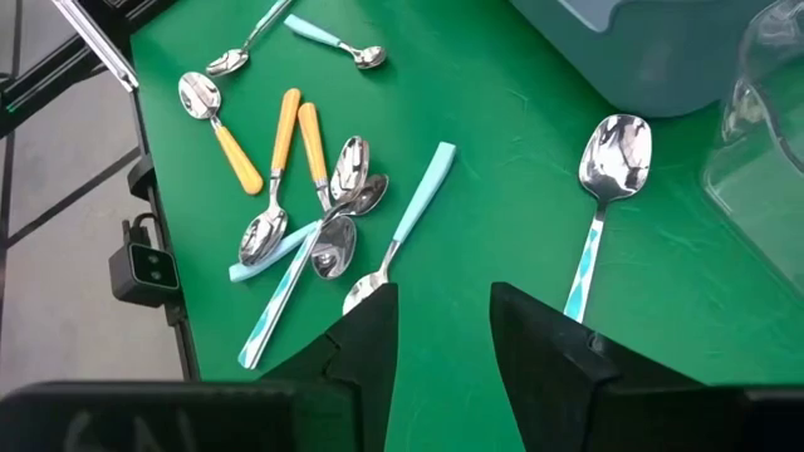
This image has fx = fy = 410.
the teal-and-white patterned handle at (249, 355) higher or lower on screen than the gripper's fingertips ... lower
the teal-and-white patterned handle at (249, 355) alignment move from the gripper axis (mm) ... 128 to the left, then 143 down
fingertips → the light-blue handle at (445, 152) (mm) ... 224
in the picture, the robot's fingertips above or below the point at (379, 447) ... above
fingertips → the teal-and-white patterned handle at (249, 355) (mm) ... 249
